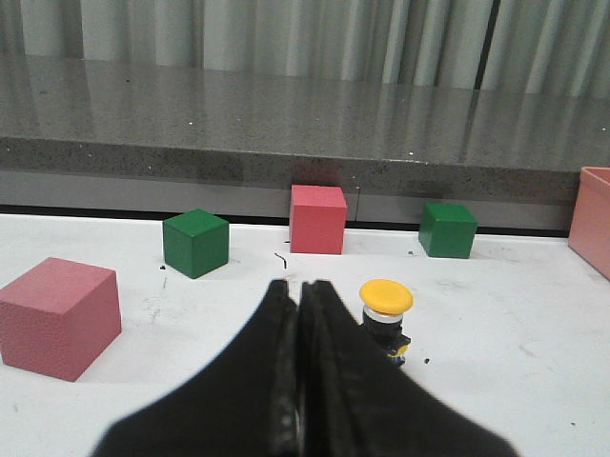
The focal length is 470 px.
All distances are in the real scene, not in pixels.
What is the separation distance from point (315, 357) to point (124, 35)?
117.8 centimetres

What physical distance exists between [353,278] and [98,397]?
0.26m

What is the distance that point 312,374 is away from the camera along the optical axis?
9.2 cm

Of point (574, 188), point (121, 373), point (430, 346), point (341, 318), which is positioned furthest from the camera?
point (574, 188)

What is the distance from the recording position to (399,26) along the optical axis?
1.10 m

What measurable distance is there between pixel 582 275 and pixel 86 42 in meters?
1.07

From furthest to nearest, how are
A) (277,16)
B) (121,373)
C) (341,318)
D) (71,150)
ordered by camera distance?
1. (277,16)
2. (71,150)
3. (121,373)
4. (341,318)

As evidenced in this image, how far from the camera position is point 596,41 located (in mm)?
1137

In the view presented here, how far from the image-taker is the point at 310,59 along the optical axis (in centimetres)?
114.9

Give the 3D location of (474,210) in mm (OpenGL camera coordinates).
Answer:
(218, -5, -608)

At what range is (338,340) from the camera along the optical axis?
88 millimetres

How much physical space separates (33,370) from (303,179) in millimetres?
336

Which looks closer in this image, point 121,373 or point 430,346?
point 121,373

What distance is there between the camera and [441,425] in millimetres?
63

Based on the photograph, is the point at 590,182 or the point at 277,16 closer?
the point at 590,182

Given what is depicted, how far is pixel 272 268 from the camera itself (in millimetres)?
495

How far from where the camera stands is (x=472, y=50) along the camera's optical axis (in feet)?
3.73

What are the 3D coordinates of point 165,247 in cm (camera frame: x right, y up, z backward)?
(-14.3, -4.1, -47.9)

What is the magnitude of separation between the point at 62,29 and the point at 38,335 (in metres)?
0.98

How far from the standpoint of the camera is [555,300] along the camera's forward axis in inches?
19.03

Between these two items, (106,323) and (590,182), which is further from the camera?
(590,182)

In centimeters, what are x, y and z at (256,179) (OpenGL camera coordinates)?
(-5.9, 3.4, -56.7)

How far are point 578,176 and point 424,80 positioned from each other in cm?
64.4
